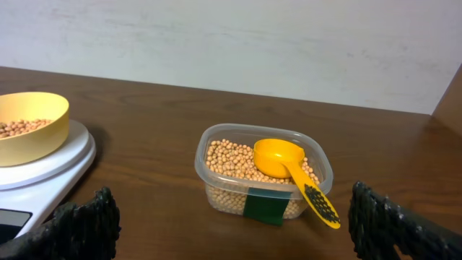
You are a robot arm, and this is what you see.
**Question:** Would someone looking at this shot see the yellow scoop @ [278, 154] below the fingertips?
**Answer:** no

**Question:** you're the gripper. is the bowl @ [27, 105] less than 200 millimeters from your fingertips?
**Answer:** no

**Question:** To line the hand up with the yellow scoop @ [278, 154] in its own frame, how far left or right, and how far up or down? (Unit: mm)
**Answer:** right 65 millimeters and down 91 millimeters

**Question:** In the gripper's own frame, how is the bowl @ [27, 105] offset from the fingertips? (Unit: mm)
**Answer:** left 280 millimeters, down 33 millimeters and forward 231 millimeters

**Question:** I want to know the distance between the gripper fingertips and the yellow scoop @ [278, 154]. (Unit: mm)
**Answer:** roughly 229 millimeters

